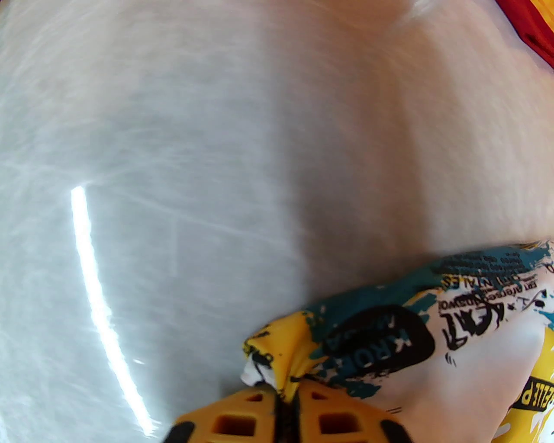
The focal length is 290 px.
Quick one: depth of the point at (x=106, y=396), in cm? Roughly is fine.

The point at (x=106, y=396) sits about 8 cm away.

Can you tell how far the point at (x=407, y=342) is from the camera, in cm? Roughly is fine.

The camera is 8 cm from the point at (x=407, y=342).

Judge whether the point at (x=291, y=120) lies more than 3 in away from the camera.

yes

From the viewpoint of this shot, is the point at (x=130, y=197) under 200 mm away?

yes

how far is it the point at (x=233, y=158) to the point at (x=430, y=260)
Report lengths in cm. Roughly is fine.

Just about 9 cm.

